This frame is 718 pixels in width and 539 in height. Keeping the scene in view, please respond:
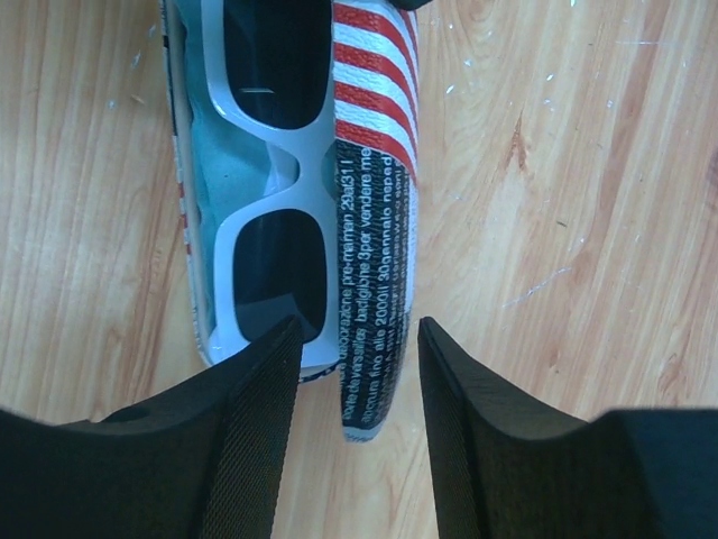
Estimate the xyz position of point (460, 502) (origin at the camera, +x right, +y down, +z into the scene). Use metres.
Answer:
(0.017, 0.039, 0.081)

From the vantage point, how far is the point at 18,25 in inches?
5.83

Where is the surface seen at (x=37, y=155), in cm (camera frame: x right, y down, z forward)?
(-10.2, -3.6, 15.6)

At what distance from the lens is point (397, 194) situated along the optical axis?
11.6 centimetres

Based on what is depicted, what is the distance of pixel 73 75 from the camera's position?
155 millimetres

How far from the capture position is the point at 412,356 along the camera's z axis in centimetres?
22.0

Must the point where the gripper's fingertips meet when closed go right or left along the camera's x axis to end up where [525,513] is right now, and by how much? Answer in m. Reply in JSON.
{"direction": "right", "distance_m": 0.019}

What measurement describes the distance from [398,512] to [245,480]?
16.5 centimetres

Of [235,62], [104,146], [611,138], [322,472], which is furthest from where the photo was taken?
[611,138]

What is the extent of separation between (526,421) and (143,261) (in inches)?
5.71

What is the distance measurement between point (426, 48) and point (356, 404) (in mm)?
146

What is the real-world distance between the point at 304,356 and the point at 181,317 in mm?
54

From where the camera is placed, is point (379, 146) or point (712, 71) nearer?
point (379, 146)

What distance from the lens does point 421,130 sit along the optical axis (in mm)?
201

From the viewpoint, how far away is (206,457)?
0.073m

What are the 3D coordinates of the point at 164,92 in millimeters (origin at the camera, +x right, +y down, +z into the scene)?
(-66, -60, 165)

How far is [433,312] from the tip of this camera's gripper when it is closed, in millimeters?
78

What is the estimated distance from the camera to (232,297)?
0.151 meters

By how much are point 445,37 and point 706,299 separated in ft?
0.763

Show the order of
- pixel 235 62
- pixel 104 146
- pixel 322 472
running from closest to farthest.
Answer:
1. pixel 235 62
2. pixel 104 146
3. pixel 322 472

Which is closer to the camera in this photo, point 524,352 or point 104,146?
point 104,146

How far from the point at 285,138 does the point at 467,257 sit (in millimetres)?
108

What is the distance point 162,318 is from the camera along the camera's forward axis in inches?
7.01

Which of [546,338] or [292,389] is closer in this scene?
[292,389]

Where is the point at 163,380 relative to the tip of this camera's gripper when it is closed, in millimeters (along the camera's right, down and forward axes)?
(-72, 22, 33)

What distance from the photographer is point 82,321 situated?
0.169m

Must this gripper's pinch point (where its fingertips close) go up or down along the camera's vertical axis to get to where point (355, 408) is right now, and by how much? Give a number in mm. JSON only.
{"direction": "down", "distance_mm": 18}
